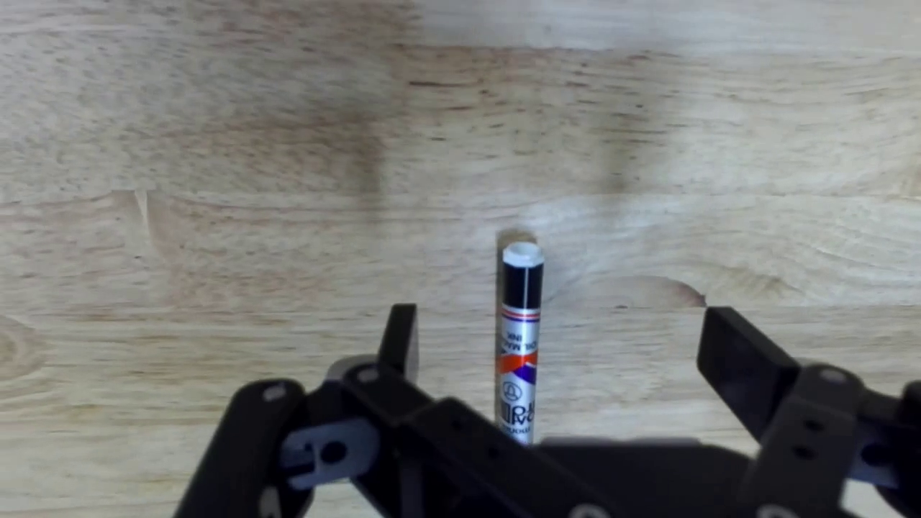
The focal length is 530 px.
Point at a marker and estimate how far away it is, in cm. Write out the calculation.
Position in the image: (522, 338)
Endpoints: (499, 341), (537, 343)
Apparent span = sqrt((537 - 499)**2 + (343 - 341)**2) = 38 px
Real span ~ 1.5 cm
Distance = focal length * real span / apparent span = 530 * 1.5 / 38 = 20.9 cm
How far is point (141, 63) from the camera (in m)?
0.174
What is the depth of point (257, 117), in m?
0.184
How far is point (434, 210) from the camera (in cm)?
20.2
